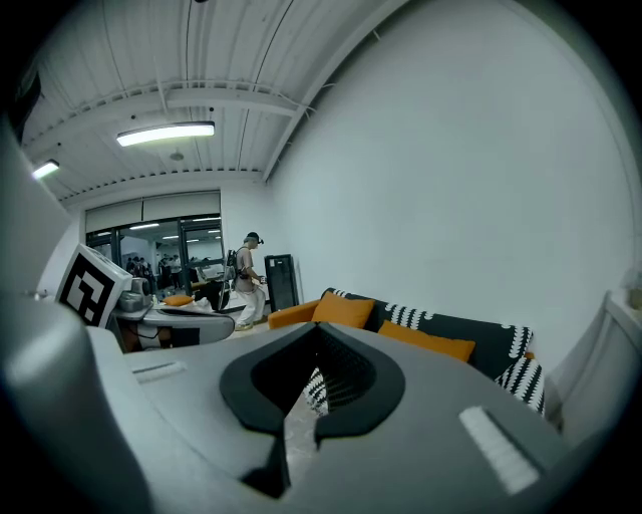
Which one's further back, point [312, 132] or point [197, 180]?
point [197, 180]

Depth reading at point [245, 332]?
~7.5 ft

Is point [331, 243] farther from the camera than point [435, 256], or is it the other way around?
point [331, 243]

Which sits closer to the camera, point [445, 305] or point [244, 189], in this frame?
point [445, 305]

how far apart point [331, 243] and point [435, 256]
~3.2 ft

